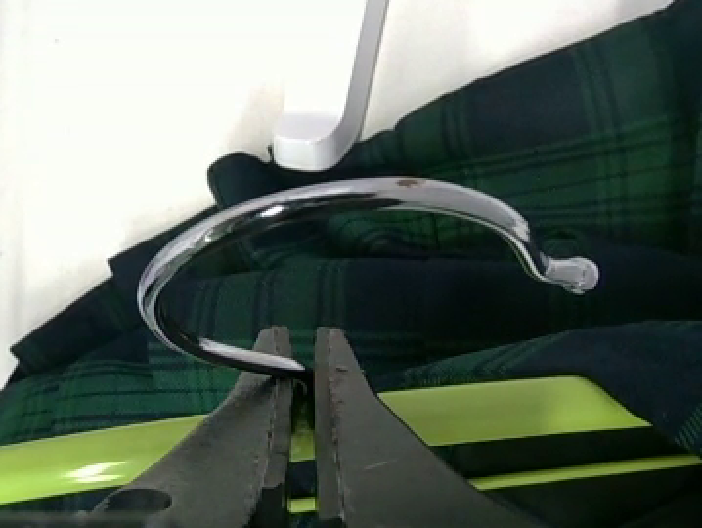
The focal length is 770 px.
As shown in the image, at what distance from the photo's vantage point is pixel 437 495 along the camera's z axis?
7.7cm

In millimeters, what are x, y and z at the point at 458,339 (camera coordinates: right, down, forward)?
(38, 25, 284)

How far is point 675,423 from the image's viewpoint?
0.172 meters

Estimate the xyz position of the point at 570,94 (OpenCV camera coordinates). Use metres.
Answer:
(0.081, -0.065, 0.302)

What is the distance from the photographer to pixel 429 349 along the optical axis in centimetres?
28.3

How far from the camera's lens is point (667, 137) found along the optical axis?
0.291 m

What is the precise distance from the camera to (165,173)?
360 millimetres

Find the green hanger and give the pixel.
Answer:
[493,417]

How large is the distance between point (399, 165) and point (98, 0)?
0.576 feet

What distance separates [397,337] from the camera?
286 millimetres

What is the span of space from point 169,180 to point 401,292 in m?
0.132

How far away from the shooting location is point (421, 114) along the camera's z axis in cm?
31.5

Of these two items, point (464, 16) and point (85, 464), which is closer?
point (85, 464)

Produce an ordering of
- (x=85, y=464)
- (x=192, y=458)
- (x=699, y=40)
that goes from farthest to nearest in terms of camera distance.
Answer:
(x=699, y=40) → (x=85, y=464) → (x=192, y=458)

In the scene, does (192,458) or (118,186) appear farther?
(118,186)

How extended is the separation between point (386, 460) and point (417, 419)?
0.230ft

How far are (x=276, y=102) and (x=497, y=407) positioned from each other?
0.726 ft

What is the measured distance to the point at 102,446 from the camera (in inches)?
6.02
